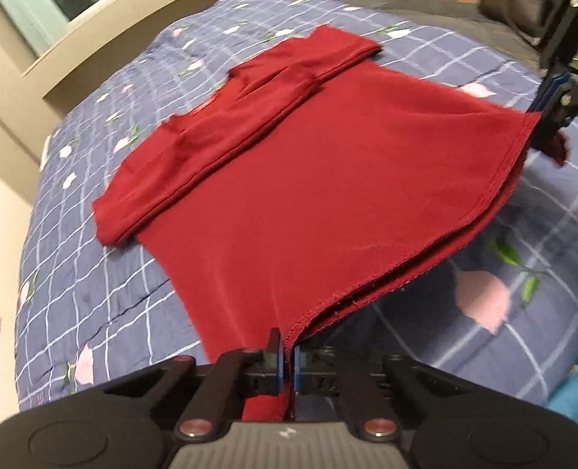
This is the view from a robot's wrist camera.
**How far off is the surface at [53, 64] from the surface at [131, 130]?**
50.0 inches

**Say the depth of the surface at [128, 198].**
14.8 inches

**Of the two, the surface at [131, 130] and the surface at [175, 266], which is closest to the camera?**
The surface at [175, 266]

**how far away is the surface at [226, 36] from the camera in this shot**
28.7 inches

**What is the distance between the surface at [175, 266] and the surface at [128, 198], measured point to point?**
5.4 inches

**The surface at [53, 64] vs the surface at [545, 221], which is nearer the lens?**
The surface at [545, 221]

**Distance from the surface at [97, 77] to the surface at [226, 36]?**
52.2 inches

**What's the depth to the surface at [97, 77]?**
58.6 inches

